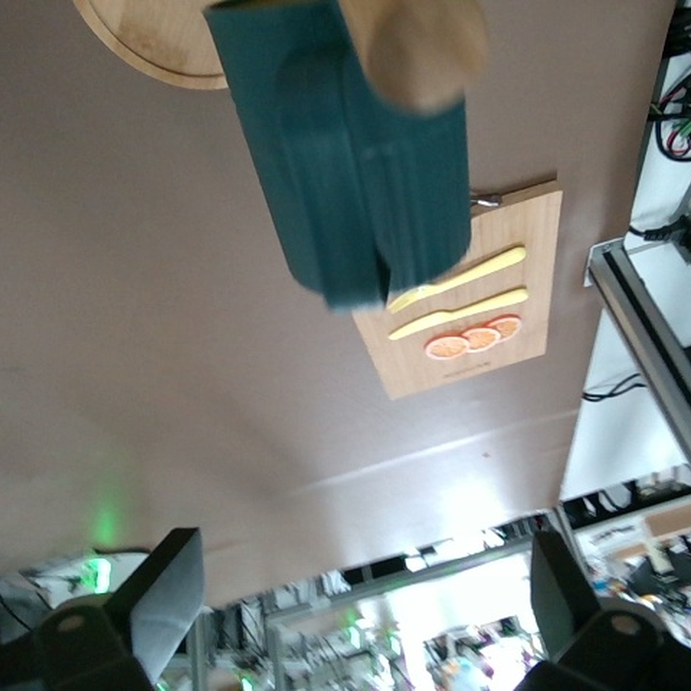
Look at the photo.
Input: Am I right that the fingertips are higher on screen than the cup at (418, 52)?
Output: No
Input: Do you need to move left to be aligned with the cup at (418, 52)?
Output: No
